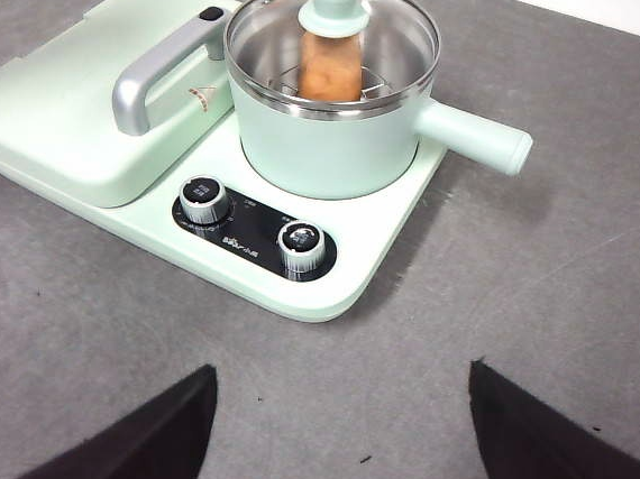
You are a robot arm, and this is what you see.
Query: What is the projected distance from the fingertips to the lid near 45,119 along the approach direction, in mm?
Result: The lid near 45,119 is 298 mm ahead.
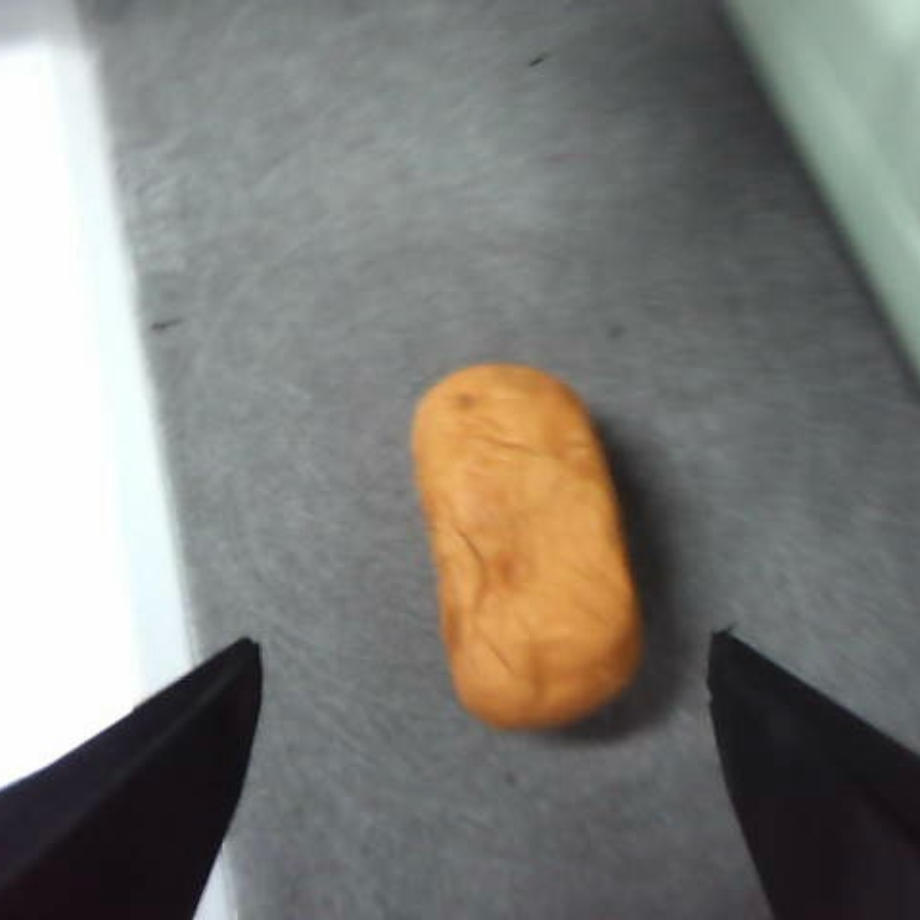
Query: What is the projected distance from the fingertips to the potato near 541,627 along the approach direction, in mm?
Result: The potato near 541,627 is 57 mm ahead.
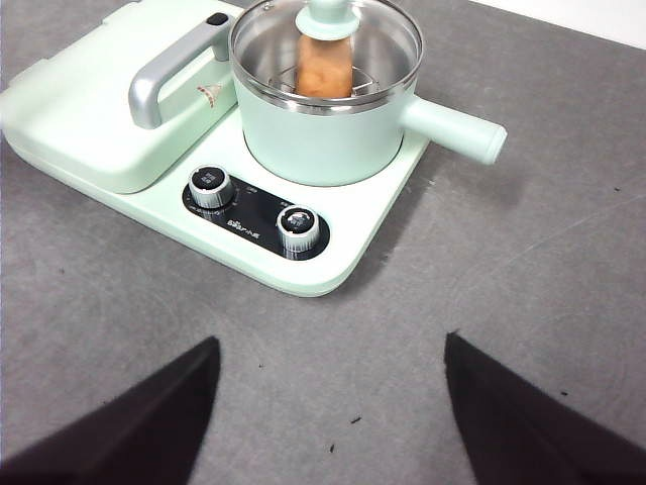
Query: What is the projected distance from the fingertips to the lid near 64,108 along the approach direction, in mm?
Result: The lid near 64,108 is 306 mm ahead.
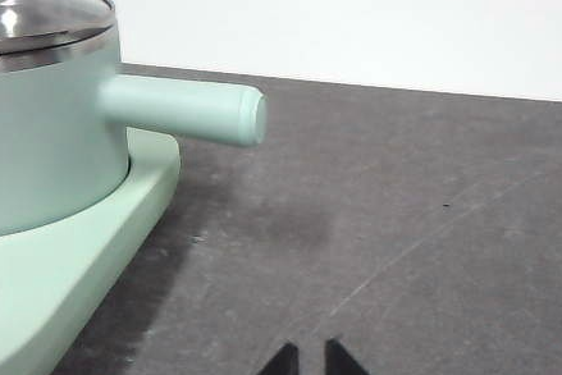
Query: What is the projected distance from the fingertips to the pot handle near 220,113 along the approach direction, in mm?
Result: The pot handle near 220,113 is 185 mm ahead.
